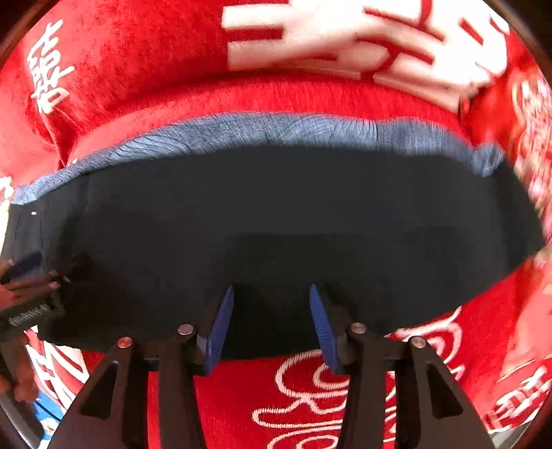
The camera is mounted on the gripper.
The point at x=359, y=362 — depth in cm? Use a full sentence.
=> The photo places the point at x=359, y=362 at a depth of 6.0cm.
The point at x=189, y=163 — depth in cm? Use a full sentence.
=> The photo places the point at x=189, y=163 at a depth of 14.3cm.
The point at x=398, y=260 — depth in cm? Use a full sentence.
=> The photo places the point at x=398, y=260 at a depth of 12.2cm.
The point at x=362, y=351 — depth in cm? Use a full sentence.
=> The photo places the point at x=362, y=351 at a depth of 6.3cm.
The point at x=205, y=229 — depth in cm? Use a full sentence.
=> The photo places the point at x=205, y=229 at a depth of 13.4cm.
The point at x=378, y=362 — depth in cm? Use a full sentence.
=> The photo places the point at x=378, y=362 at a depth of 5.6cm.
How far do you reckon the point at x=150, y=204 is from the point at x=205, y=229 in cm? Use a full sentence.
=> The estimated distance from the point at x=205, y=229 to the point at x=150, y=204 is 5.3cm.
